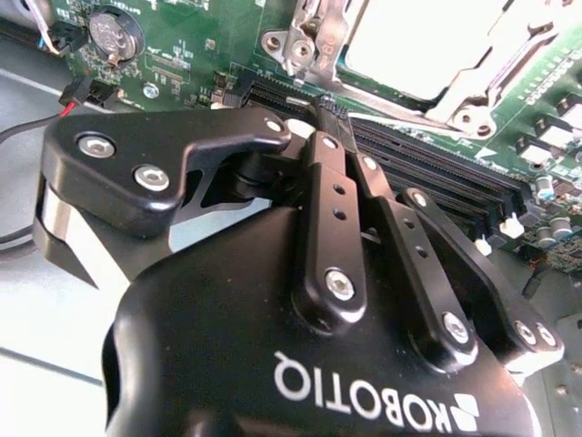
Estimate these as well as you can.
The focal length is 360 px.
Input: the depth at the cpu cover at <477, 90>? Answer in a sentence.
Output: That's 13.2 centimeters.
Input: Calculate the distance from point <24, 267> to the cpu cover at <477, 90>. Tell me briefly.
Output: Close to 18.0 centimeters.
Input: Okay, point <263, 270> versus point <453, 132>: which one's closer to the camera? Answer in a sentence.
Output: It's point <263, 270>.
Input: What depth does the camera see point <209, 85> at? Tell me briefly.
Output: 16.6 centimeters or so.
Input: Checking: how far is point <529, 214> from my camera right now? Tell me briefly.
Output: Estimated at 15.5 centimeters.
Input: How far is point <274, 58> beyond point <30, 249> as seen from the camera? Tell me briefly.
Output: 2.0 centimeters, approximately.
